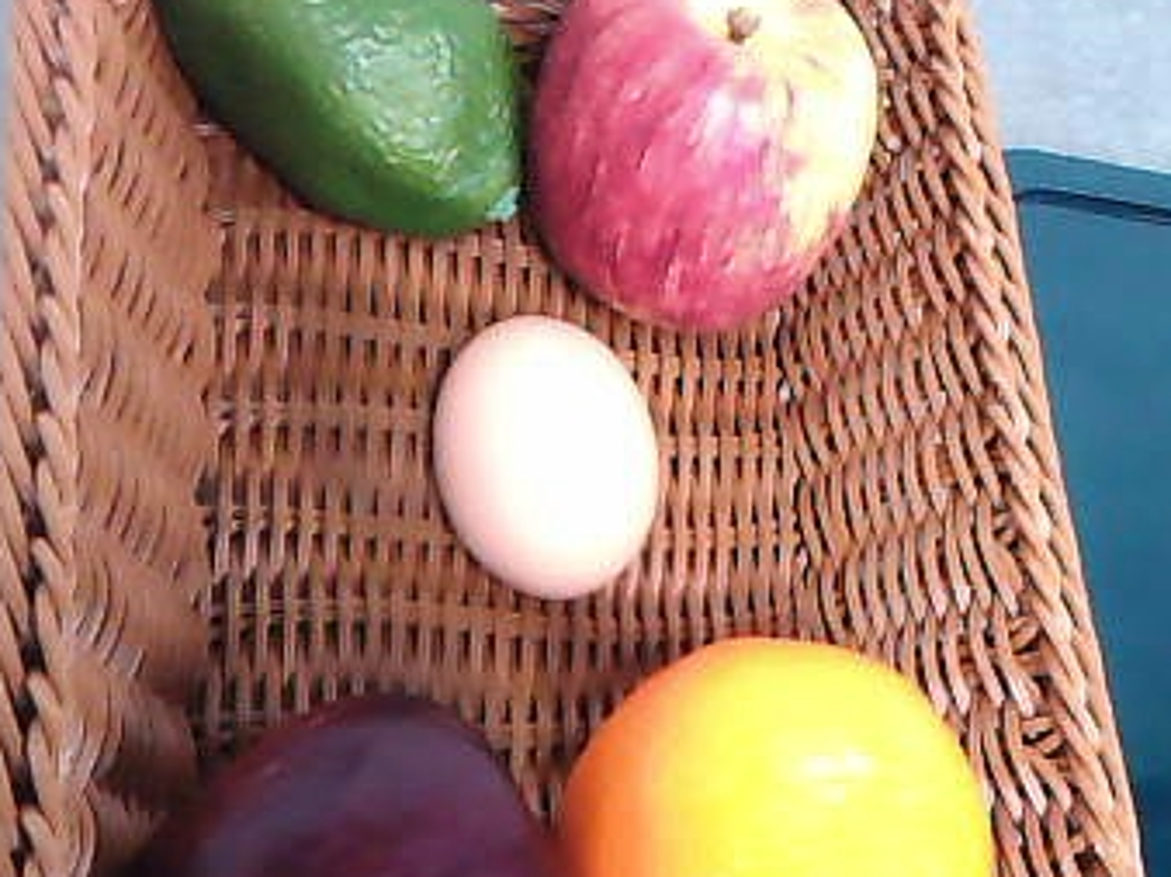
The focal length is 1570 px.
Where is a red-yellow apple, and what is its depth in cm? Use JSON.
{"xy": [705, 105], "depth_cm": 29.9}
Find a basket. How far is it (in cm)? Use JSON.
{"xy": [219, 549], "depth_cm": 30.3}
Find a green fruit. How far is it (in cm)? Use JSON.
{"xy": [337, 39], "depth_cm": 29.7}
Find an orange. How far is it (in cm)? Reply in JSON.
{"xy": [774, 809], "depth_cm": 25.9}
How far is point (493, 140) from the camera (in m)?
0.316
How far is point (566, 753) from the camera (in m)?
0.317
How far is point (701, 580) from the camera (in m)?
0.342
